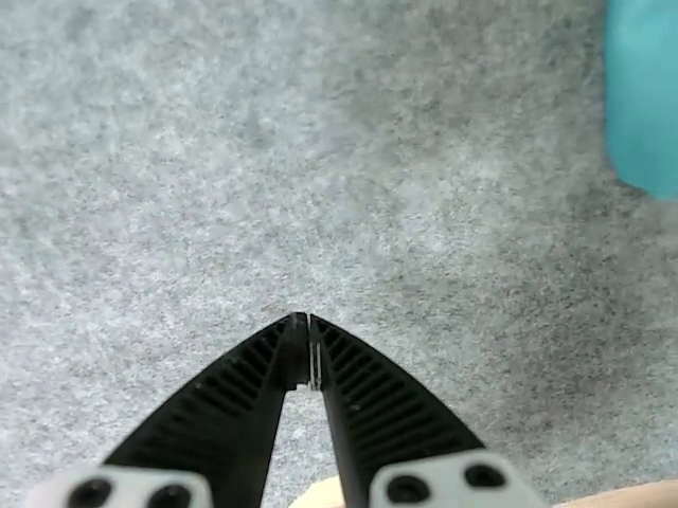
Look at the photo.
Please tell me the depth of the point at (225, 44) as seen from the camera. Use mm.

146 mm

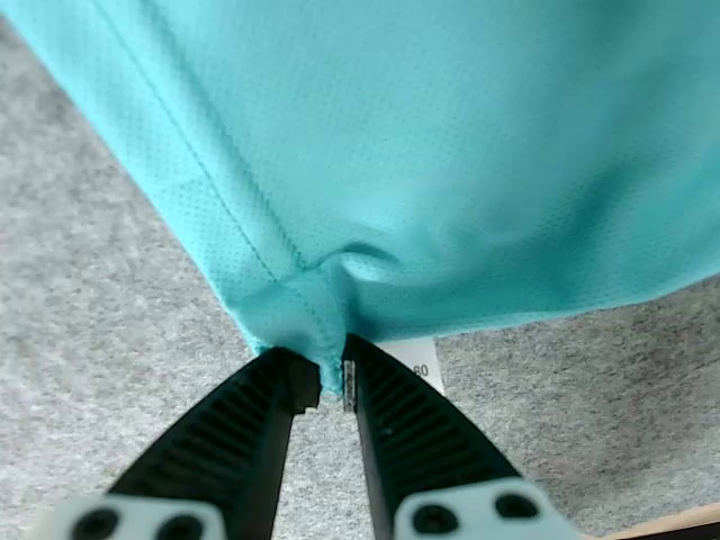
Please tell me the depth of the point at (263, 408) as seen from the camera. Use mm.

101 mm

